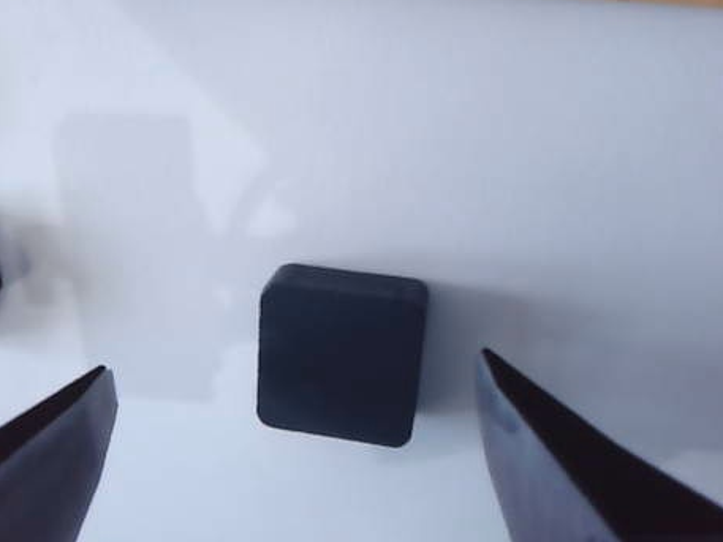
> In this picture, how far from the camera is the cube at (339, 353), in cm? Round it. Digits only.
14
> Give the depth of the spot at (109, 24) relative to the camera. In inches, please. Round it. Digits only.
5
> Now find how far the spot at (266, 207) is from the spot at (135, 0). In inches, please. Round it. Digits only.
2
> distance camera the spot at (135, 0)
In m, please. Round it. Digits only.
0.13
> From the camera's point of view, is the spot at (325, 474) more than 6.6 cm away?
Yes
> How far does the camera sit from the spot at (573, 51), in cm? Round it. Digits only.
12
